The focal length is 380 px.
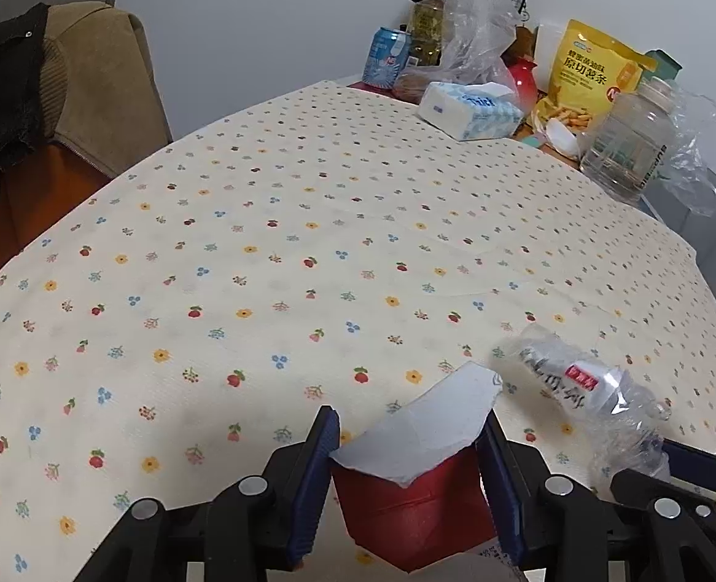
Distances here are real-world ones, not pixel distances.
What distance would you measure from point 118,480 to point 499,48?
0.726m

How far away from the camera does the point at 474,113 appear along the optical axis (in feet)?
1.403

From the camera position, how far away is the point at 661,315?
0.906 ft

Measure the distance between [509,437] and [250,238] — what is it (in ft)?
0.608

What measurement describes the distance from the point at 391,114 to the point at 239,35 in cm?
85.1

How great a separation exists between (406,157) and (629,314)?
262mm

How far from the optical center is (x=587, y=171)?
0.523 m

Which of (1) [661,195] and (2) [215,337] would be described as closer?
(2) [215,337]

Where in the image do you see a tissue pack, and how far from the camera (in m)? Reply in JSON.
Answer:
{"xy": [468, 108], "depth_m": 0.427}

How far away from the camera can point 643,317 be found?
26.4 centimetres

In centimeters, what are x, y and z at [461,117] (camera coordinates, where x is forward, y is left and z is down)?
(44.2, -12.8, -22.8)

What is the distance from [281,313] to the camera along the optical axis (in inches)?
7.44

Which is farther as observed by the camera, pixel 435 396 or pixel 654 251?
pixel 654 251

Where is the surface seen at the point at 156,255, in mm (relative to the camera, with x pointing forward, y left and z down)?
(201, 120, -23)

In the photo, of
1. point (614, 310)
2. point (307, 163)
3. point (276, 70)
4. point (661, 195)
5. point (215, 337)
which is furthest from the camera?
point (276, 70)

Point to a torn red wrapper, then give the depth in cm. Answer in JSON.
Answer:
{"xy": [414, 516], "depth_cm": 9.7}

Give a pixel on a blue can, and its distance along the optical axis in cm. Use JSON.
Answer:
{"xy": [385, 55], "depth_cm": 54.8}

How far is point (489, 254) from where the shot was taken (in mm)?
267

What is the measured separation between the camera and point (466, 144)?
45.8 centimetres

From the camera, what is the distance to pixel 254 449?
13.5 centimetres

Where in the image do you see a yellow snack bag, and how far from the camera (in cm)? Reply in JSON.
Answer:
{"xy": [585, 80], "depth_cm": 58.7}

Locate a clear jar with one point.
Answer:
(628, 138)

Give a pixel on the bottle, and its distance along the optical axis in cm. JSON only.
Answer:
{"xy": [581, 393], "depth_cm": 13.0}
